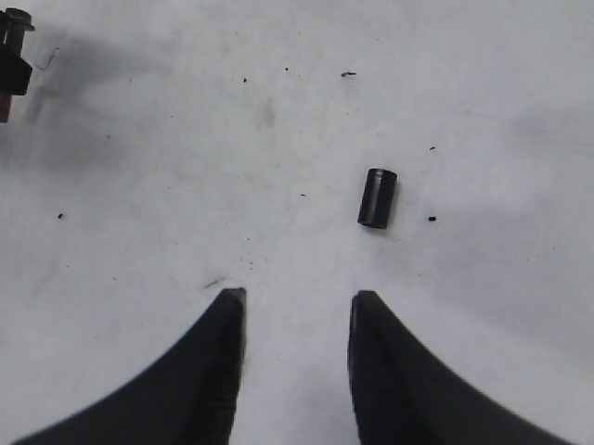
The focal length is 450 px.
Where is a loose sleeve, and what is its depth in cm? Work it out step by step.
Position in the image: (378, 197)
Edges: (372, 227), (384, 169)
Size in pixels = √((384 - 372)² + (227 - 169)²) = 59 px
Real size ≈ 3.6 cm
Depth = focal length · real size / size in pixels = 450 · 3.6 / 59 = 27.5 cm
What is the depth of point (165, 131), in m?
0.319
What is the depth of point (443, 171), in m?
0.288
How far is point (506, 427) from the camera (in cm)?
6.6
